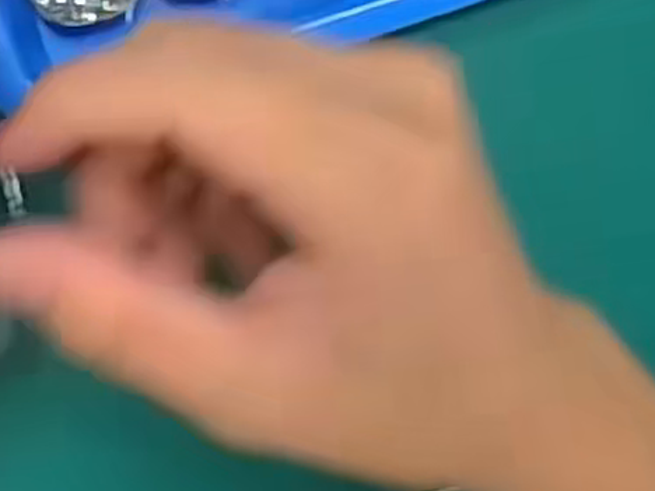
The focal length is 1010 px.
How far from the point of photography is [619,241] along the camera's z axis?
0.84 metres

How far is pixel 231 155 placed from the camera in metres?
0.15

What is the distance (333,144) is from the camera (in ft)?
0.51

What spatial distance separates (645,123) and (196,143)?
0.70 metres

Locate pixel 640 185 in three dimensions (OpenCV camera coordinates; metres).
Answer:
(0.240, -0.048, 0.808)

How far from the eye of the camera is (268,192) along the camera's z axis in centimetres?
15.6

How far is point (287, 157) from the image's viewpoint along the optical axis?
0.15m

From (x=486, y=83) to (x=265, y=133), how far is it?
0.65 m

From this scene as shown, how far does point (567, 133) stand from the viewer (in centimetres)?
82.9

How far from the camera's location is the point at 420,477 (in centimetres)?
18.9

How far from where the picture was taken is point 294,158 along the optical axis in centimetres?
15.5

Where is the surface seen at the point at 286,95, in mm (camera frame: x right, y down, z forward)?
(-6, -23, 154)

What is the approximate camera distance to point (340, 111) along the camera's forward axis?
0.510 feet

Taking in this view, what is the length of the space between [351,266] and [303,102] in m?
0.03

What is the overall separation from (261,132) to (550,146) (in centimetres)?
72.8

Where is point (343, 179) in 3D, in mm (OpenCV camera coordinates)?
(2, -10, 156)
